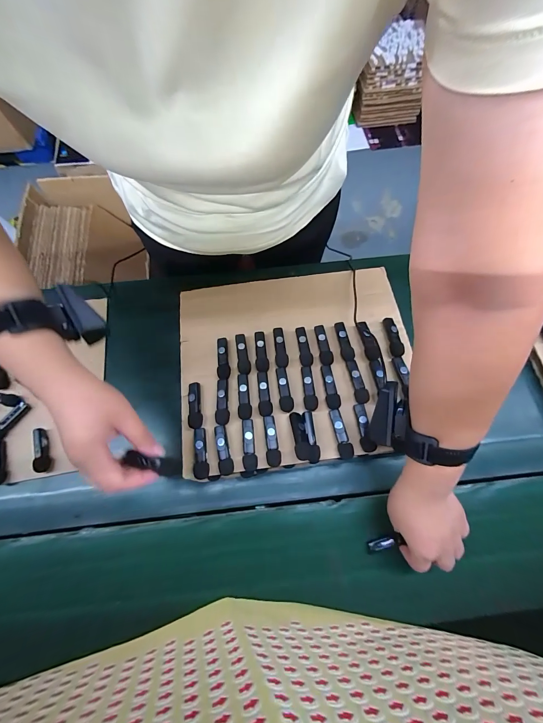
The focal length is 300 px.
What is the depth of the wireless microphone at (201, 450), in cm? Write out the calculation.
Edge pixels: (201, 427), (201, 480)
Actual span parallel to the image plane: about 7.0 cm
Apparent span = 480 - 427 = 53 px
Depth = focal length * actual span / apparent span = 300 * 7.0 / 53 = 39.6 cm
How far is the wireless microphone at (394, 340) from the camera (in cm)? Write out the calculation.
Edge pixels: (388, 318), (399, 357)
Actual span parallel to the image plane: about 6.3 cm
Apparent span = sqrt((399 - 388)^2 + (357 - 318)^2) = 41 px
Depth = focal length * actual span / apparent span = 300 * 6.3 / 41 = 46.1 cm
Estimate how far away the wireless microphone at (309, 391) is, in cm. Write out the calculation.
Edge pixels: (307, 366), (311, 411)
Actual span parallel to the image plane: about 6.5 cm
Apparent span = sqrt((311 - 307)^2 + (411 - 366)^2) = 45 px
Depth = focal length * actual span / apparent span = 300 * 6.5 / 45 = 43.3 cm
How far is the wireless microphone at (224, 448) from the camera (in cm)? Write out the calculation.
Edge pixels: (220, 426), (227, 475)
Actual span parallel to the image plane: about 6.7 cm
Apparent span = sqrt((227 - 220)^2 + (475 - 426)^2) = 49 px
Depth = focal length * actual span / apparent span = 300 * 6.7 / 49 = 41.0 cm
